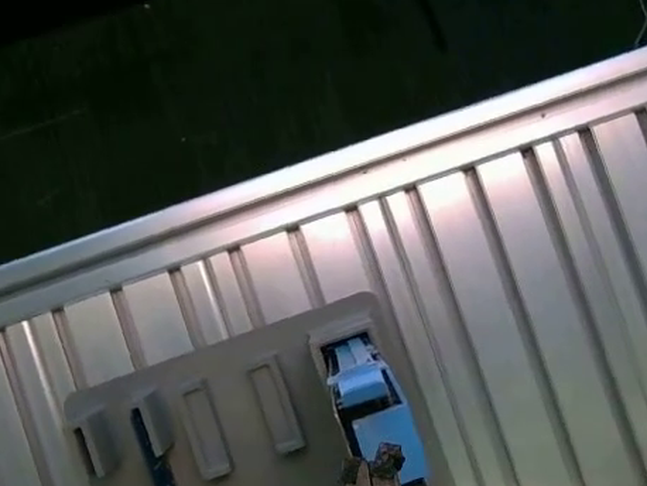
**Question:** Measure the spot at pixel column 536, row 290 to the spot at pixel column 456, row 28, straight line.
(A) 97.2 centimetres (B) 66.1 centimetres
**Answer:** A

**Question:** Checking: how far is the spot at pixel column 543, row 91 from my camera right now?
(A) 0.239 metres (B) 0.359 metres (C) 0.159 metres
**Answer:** B

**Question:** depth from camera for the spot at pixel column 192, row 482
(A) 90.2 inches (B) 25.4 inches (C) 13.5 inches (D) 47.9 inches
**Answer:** C

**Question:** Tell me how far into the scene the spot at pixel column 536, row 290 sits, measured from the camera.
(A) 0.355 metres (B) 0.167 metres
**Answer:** A

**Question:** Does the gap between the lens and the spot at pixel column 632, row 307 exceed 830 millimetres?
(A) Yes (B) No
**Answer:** B

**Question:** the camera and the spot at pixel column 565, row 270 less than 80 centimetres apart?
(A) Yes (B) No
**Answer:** A

